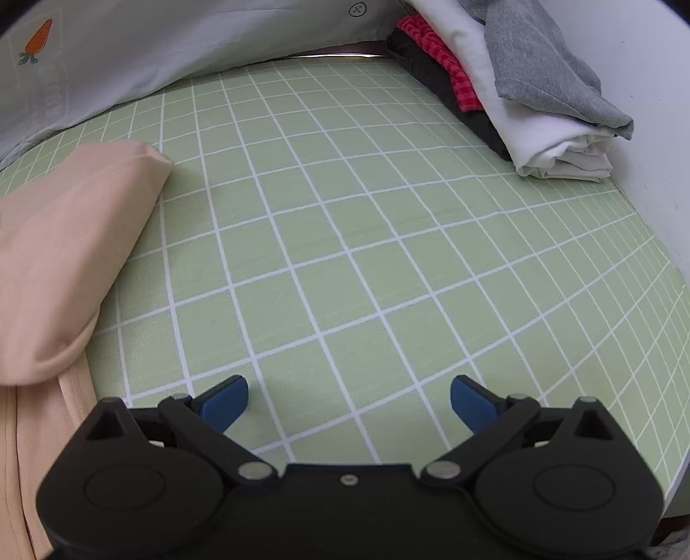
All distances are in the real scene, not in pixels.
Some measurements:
Operator: distance the spot at (332, 392) and the spot at (600, 234)
Round it.
Robot: Best guess: 13 inches.
Operator: Any idea how far the spot at (355, 404) is from the spot at (407, 126)? Round it.
Robot: ~11 inches
Operator: How far is the spot at (600, 234) from where the picture was taken? Round it.
Robot: Roughly 11 inches.
Operator: Need to know the nearer one: the spot at (355, 404) or the spot at (133, 433).
Robot: That would be the spot at (133, 433).
